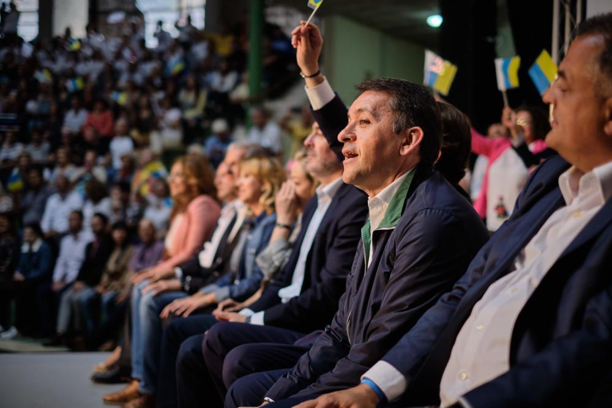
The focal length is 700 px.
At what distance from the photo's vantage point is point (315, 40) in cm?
239

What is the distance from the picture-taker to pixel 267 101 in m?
10.7

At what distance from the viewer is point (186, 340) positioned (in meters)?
2.62

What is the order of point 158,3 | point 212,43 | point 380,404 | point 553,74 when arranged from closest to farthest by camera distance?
point 380,404, point 553,74, point 212,43, point 158,3

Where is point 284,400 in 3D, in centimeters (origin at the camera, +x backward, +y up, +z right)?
(-165, -47, -5)

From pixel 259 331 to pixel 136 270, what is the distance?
3.39 m

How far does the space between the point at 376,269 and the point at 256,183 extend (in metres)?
1.76

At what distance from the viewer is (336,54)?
1139 centimetres

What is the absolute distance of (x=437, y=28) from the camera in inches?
463

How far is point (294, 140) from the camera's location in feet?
28.5

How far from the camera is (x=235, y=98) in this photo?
1020 centimetres

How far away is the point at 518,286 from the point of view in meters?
1.26

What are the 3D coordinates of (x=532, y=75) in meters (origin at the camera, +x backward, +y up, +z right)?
(-3.20, 0.59, 1.04)

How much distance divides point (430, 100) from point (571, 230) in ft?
2.34

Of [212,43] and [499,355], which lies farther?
[212,43]

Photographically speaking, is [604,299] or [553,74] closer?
[604,299]

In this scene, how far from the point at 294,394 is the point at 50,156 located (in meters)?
8.35

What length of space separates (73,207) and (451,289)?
6368 millimetres

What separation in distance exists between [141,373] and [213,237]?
83cm

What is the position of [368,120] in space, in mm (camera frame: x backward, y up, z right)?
(-1843, 221, 165)

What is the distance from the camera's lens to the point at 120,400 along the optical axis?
3.48m

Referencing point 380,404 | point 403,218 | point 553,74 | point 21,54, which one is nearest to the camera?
point 380,404

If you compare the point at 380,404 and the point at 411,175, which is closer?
the point at 380,404
